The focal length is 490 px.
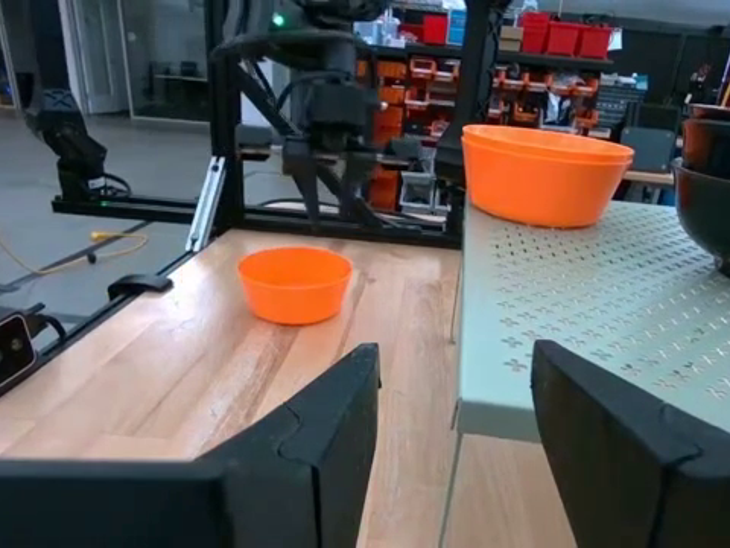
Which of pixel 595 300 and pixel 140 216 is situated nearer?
pixel 595 300

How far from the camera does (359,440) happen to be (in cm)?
8.2

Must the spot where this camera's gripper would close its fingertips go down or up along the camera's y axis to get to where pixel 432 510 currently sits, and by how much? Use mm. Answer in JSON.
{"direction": "down", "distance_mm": 129}

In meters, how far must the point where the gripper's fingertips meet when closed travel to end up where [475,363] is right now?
0.050

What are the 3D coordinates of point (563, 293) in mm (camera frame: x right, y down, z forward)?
(88, 8, 210)

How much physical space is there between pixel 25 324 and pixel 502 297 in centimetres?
38.8

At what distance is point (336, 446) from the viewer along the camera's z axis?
67 millimetres

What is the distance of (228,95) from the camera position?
74.7cm

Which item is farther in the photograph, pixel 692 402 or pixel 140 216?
pixel 140 216

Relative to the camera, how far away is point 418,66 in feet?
8.680

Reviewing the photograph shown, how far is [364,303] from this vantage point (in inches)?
22.62

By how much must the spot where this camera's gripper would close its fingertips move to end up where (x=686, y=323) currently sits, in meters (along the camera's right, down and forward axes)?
(0.112, 0.000, 0.081)

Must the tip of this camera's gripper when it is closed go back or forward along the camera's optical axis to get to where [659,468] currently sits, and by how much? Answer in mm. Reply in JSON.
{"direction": "back", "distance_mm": 50}

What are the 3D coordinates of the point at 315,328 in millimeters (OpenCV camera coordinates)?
(-50, 56, 515)

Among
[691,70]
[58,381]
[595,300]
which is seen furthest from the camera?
[691,70]

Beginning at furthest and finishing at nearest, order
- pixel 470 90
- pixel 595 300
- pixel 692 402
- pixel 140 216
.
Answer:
pixel 140 216 → pixel 470 90 → pixel 595 300 → pixel 692 402

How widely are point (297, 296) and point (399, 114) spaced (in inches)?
99.82

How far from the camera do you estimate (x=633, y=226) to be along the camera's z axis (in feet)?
1.066

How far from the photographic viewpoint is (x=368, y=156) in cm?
48.5

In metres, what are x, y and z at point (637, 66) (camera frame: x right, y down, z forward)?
(2.626, -2.000, 4.507)

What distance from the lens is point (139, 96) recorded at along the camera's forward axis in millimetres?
5264

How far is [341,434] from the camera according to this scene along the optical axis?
0.069 metres

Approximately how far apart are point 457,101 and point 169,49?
5293 millimetres

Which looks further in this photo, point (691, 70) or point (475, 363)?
point (691, 70)

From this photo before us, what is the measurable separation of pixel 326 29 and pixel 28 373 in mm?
397

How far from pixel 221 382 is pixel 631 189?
2.597 meters

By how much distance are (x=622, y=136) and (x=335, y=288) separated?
2246 mm
